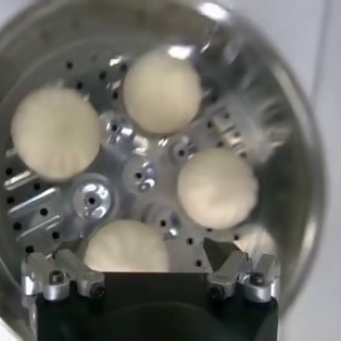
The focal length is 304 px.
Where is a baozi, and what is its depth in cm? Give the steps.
Pixel: (126, 248)
Edges: (86, 246), (165, 246)
Size in pixels = 165 − 86 = 79 px
Real size ≈ 6.7 cm
Distance from the camera = focal length × real size ÷ size in pixels = 304 × 6.7 ÷ 79 = 25.8 cm
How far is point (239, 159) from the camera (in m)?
0.276
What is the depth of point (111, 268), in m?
0.248
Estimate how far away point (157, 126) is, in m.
0.281
